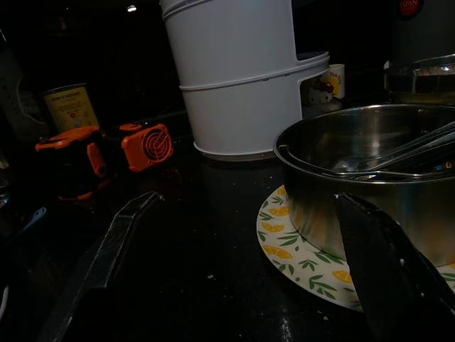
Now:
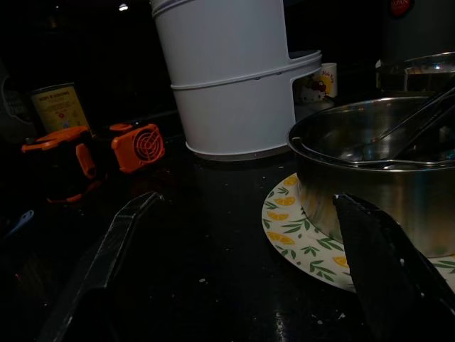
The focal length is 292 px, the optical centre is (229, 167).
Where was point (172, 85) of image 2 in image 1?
[181, 86]
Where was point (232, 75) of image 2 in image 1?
[240, 77]
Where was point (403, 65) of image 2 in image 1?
[412, 66]
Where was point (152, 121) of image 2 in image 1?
[161, 121]
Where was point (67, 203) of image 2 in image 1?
[78, 201]
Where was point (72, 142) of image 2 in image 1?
[84, 141]
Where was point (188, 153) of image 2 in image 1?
[196, 153]
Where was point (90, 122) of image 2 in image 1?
[100, 122]
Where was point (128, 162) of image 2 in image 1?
[137, 162]
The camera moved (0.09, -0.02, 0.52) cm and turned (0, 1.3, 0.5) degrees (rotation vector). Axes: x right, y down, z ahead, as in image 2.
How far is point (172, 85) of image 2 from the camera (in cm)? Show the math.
Match in image 1: (181, 86)
Lens distortion: small
With the camera's turn undone = (181, 86) rotated by (0, -1.3, -0.5) degrees = (173, 86)
Disparity in x = 173 - 172 = 1 px, too small to triangulate
Depth by eye ≈ 42.4 cm
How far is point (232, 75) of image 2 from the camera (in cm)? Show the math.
Match in image 1: (240, 77)
Lens distortion: small
With the camera's turn undone = (240, 77) rotated by (0, -1.3, -0.5) degrees = (233, 77)
Disparity in y = 77 - 75 = 2 px, too small to triangulate
Depth by eye ≈ 35.8 cm
